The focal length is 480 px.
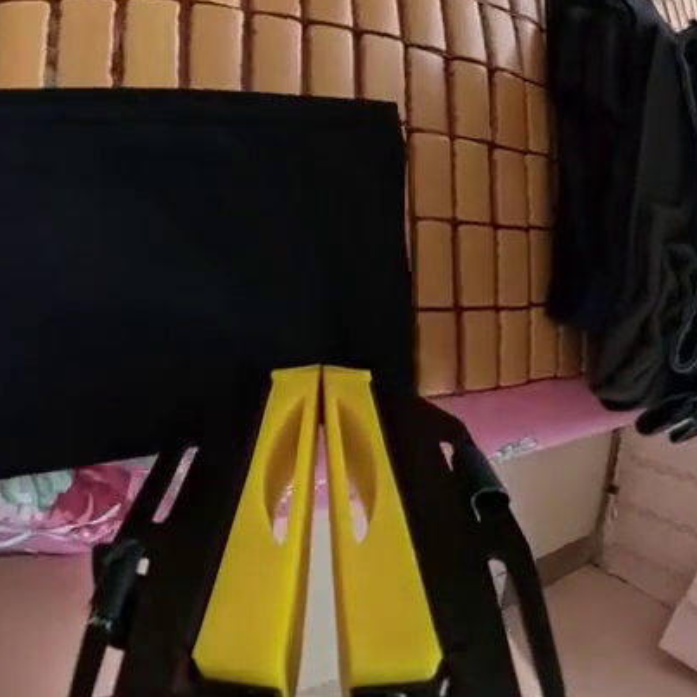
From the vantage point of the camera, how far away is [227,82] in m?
0.15

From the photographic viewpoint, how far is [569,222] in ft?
0.72

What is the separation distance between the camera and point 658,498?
1053mm

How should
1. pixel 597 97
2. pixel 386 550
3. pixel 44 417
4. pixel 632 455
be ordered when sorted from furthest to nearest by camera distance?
pixel 632 455, pixel 597 97, pixel 44 417, pixel 386 550

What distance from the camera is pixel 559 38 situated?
0.697 feet

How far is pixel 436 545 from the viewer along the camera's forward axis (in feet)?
0.24

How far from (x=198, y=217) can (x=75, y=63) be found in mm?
68

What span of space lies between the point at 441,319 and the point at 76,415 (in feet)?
0.48

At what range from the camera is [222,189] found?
15.6cm

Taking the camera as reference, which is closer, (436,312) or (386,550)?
(386,550)

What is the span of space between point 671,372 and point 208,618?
23.6 centimetres

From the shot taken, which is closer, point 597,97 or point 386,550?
point 386,550

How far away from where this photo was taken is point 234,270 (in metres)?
0.16

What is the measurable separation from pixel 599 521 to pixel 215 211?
141.2 cm

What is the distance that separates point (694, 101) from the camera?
198 millimetres

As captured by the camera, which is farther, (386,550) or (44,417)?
(44,417)

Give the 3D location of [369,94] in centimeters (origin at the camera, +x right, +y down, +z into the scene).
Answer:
(0.9, -10.1, 17.8)

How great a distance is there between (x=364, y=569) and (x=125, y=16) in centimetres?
17.9

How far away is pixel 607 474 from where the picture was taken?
1.20m

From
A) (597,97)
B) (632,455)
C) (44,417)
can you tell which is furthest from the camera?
(632,455)

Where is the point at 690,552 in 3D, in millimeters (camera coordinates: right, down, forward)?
(819, 466, 924)

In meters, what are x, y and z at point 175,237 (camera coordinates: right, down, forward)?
(-0.056, -0.037, 0.151)

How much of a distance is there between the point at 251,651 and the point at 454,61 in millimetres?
227
